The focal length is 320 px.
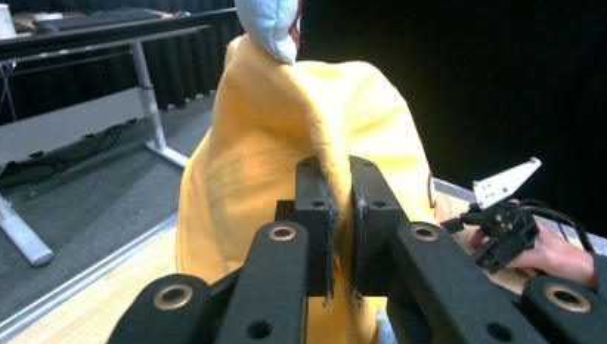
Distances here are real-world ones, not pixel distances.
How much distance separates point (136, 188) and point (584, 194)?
1.899m

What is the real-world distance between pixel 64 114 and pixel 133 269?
1.388 metres

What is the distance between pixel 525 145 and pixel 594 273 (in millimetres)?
901

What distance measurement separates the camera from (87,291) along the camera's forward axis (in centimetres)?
42.7

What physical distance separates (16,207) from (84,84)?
76.8cm

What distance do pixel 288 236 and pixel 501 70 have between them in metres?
1.271

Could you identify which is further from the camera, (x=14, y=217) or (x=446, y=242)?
(x=14, y=217)

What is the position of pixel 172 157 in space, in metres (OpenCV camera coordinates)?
(-0.734, -0.082, 1.789)

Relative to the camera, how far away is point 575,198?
113.0 centimetres

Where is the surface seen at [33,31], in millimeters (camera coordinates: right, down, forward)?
(-854, -444, 1011)

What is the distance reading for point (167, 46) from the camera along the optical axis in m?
2.226

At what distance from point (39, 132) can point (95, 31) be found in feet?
2.519

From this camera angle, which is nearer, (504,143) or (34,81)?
(504,143)

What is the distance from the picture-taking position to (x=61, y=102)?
69.91 inches

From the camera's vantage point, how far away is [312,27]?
139.2 cm

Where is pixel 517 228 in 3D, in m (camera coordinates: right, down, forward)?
(0.277, 0.073, 0.411)

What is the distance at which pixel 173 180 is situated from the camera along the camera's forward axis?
1.686 metres

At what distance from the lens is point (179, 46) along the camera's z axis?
7.547 ft

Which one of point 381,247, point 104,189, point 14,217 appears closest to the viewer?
point 381,247

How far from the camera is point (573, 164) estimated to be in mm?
1090

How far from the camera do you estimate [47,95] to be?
1707 millimetres

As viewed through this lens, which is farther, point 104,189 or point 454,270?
point 104,189

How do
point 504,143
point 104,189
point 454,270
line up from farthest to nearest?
point 104,189
point 504,143
point 454,270
